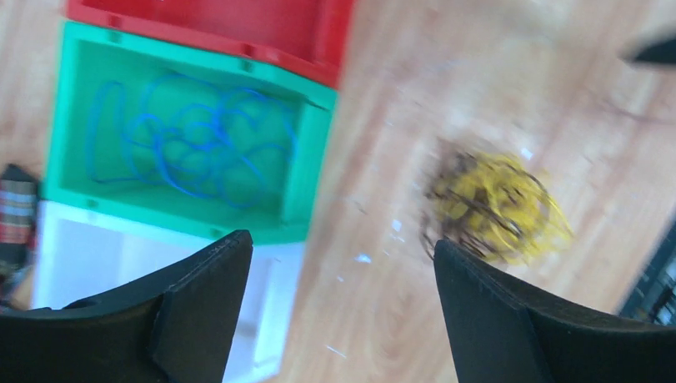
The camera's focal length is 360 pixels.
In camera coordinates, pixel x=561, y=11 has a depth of 11.3 in.
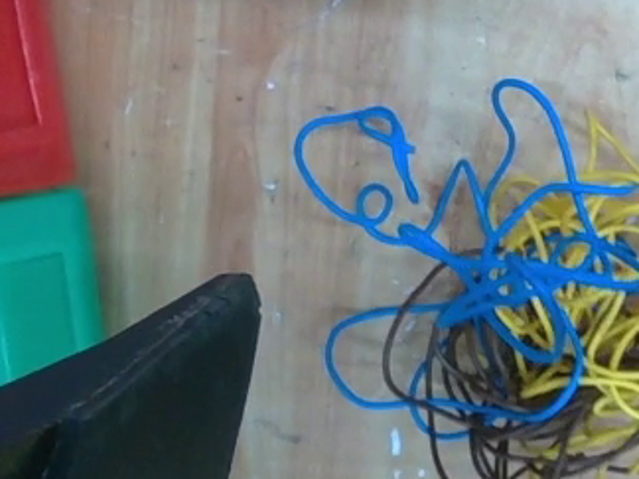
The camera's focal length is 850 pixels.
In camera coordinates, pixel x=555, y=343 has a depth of 9.4 in.
